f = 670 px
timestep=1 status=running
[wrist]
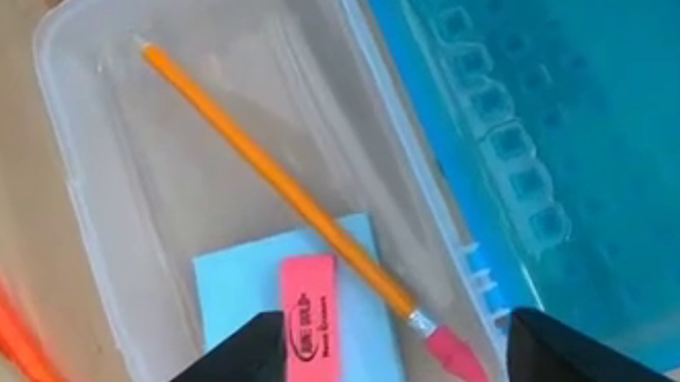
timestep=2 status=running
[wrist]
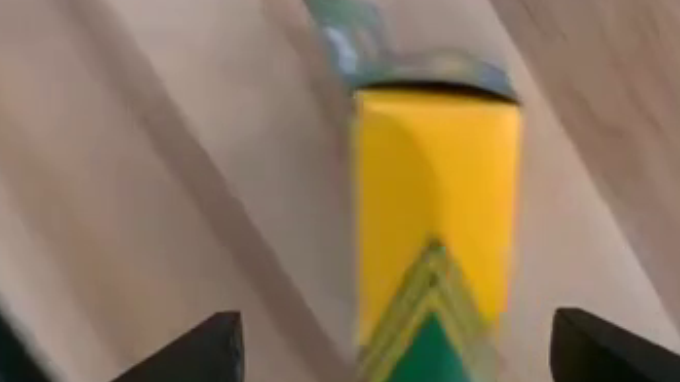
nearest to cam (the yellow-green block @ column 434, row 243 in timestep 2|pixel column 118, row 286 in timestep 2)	The yellow-green block @ column 434, row 243 in timestep 2
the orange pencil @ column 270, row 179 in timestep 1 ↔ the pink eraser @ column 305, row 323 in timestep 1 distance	6.0 centimeters
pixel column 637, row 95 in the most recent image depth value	17.3 centimeters
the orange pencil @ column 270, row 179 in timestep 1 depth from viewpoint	27.2 centimeters
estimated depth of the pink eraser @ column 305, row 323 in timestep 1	25.3 centimeters
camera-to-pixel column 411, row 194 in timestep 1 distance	26.3 centimeters
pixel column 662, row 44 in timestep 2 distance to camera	16.9 centimeters
